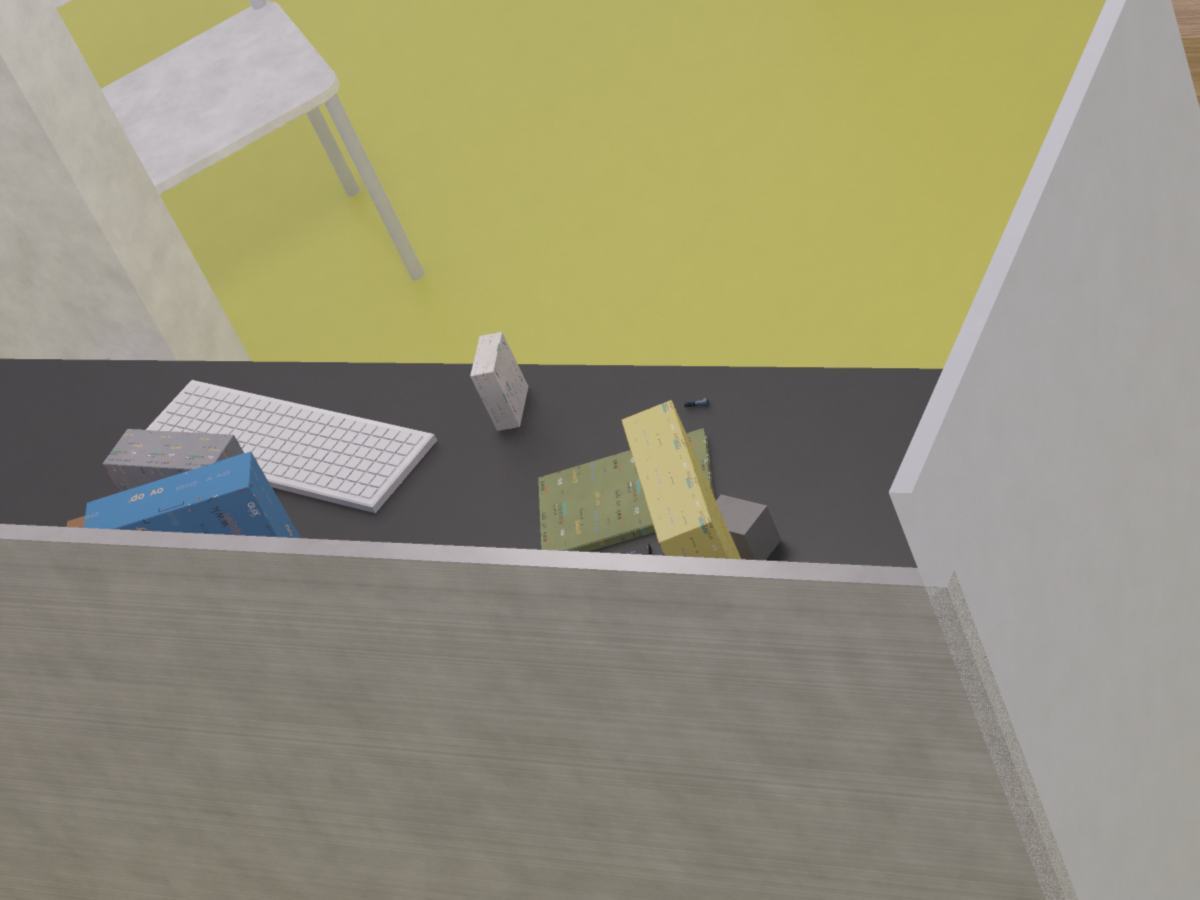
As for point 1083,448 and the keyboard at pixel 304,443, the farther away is the keyboard at pixel 304,443.
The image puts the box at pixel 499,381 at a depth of 3.48m.
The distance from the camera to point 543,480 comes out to 3.41m.
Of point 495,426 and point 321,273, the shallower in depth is point 495,426.
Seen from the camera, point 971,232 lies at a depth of 5.01m.
